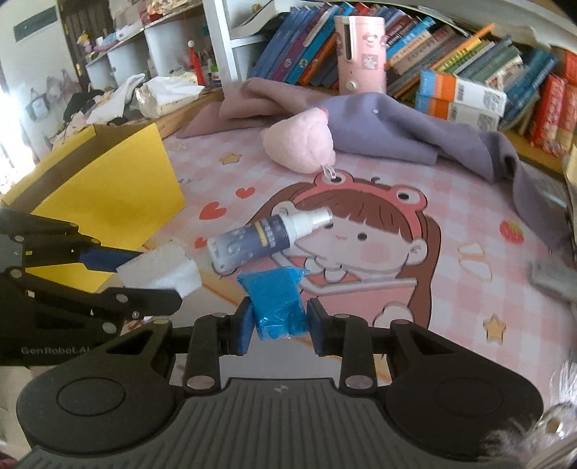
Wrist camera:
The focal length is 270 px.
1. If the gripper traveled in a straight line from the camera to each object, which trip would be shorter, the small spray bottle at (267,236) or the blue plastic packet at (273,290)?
the blue plastic packet
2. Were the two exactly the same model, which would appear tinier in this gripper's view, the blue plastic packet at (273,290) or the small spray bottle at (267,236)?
the small spray bottle
